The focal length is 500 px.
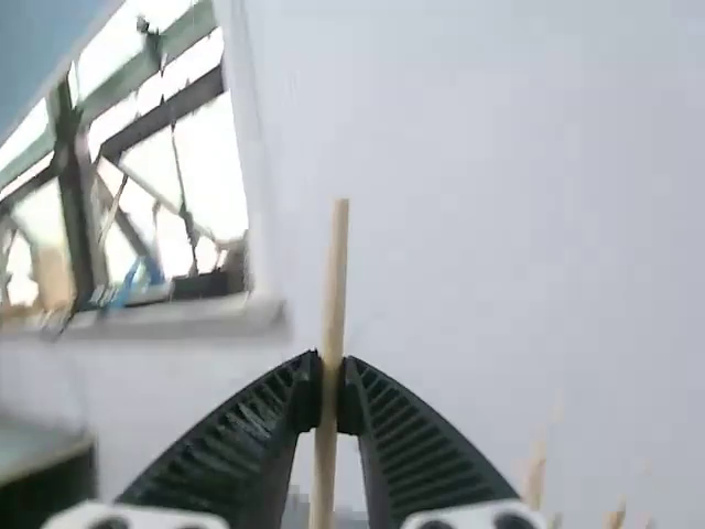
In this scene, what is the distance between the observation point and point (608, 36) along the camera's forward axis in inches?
15.69

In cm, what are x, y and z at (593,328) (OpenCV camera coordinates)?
(20.0, 5.5, 43.5)

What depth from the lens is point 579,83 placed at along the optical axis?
0.416m

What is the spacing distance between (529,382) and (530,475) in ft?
0.314

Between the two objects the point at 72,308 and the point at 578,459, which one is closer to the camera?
the point at 578,459

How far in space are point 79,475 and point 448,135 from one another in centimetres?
140.9

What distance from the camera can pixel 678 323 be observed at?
392mm

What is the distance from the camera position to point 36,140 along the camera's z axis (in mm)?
1425

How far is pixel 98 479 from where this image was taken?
1289 mm

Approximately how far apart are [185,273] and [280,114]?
0.505m

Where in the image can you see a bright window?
[133,165]

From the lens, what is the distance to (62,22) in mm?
1181

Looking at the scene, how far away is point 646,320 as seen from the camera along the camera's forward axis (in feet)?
1.333

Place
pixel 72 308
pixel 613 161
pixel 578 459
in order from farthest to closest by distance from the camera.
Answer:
pixel 72 308 > pixel 578 459 > pixel 613 161

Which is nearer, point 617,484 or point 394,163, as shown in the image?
point 617,484

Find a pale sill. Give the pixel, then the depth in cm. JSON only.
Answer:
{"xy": [144, 317], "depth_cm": 104.4}

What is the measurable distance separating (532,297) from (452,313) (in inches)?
3.54

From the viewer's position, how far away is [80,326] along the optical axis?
1266mm

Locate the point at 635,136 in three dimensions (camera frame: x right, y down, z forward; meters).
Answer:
(0.214, -0.102, 0.393)

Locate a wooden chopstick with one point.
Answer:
(336,266)
